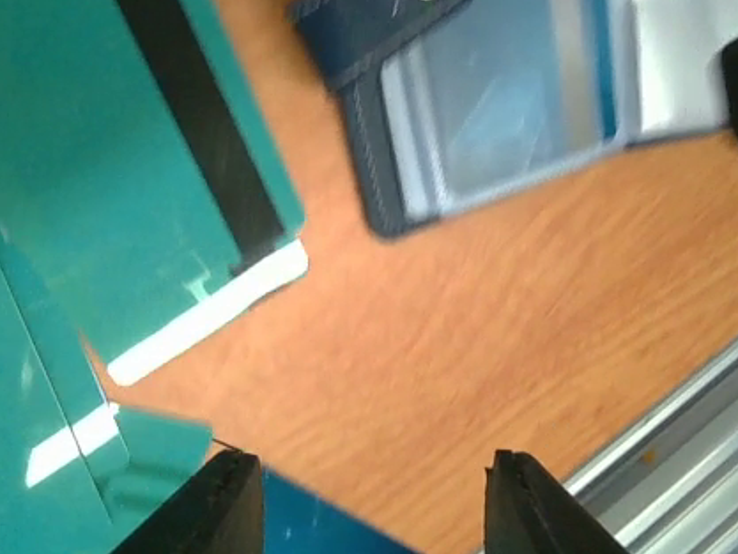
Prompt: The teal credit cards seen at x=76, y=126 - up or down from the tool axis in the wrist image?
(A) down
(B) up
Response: (B) up

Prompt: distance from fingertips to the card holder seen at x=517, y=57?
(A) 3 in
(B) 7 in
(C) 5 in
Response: (C) 5 in

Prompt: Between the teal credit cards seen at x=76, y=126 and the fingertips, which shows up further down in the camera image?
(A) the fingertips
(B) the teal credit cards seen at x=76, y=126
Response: (A) the fingertips

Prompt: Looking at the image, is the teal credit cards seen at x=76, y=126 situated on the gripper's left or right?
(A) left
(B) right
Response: (A) left

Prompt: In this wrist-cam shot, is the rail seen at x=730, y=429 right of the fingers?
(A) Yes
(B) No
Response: (A) Yes

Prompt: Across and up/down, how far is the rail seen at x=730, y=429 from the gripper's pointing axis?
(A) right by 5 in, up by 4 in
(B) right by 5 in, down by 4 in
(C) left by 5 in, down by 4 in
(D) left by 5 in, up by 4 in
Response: (B) right by 5 in, down by 4 in

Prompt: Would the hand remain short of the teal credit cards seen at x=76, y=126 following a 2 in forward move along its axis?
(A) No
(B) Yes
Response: (B) Yes

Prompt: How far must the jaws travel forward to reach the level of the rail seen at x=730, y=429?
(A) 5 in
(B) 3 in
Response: (A) 5 in

